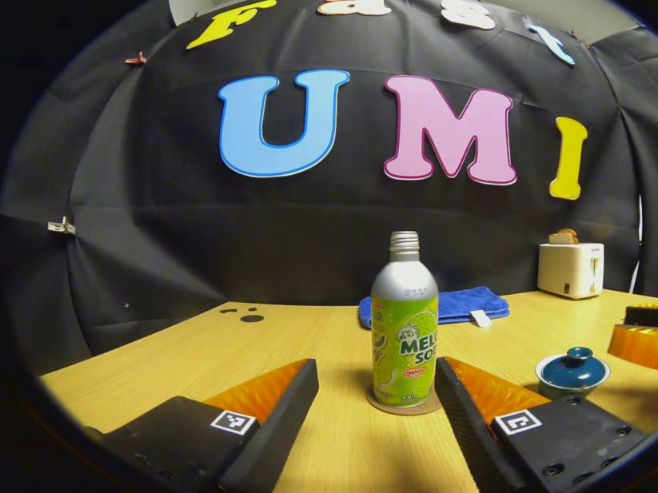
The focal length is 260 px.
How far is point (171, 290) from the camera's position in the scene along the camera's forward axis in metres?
0.604

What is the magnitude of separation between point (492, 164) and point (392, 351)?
22.16 inches

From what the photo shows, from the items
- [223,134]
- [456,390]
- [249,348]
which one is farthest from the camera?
[223,134]

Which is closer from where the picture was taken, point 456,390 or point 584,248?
point 456,390

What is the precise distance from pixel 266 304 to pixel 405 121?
0.626 metres

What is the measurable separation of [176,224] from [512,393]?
0.711 metres

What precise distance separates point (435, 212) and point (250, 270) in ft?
1.553

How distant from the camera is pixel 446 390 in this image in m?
0.104

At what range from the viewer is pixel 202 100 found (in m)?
0.510

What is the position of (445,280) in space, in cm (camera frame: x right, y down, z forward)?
(29.2, 9.8, 59.1)

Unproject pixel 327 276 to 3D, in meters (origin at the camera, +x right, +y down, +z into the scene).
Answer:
(-0.005, 0.080, 0.609)

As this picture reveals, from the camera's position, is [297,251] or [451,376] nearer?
[451,376]

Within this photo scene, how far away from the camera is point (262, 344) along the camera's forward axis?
41.4cm

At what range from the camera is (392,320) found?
0.650 ft

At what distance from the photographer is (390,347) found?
0.658ft

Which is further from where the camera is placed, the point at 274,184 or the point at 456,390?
the point at 274,184

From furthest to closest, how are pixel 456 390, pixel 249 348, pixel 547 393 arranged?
pixel 249 348
pixel 547 393
pixel 456 390

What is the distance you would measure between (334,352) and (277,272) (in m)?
0.296

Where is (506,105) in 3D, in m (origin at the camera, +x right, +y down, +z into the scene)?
(0.443, -0.432, 0.451)

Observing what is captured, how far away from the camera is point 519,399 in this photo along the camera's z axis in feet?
0.228

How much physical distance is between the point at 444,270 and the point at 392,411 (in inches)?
18.36

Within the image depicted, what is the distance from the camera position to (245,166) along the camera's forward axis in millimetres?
534

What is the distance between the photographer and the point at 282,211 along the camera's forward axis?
56.7 cm
